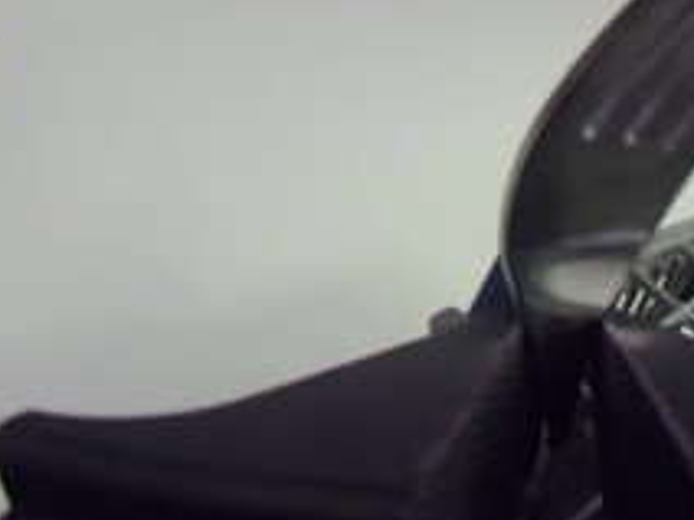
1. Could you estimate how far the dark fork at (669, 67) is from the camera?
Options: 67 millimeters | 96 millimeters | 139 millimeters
67 millimeters
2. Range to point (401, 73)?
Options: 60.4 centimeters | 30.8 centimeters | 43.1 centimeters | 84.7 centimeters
43.1 centimeters
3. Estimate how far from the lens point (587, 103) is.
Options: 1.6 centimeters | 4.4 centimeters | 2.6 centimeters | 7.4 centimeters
7.4 centimeters
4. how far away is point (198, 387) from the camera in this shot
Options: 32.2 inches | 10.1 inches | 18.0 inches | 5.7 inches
10.1 inches
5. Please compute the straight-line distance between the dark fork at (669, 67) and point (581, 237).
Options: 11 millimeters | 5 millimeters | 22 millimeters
22 millimeters
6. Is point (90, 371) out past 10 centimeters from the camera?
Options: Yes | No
Yes
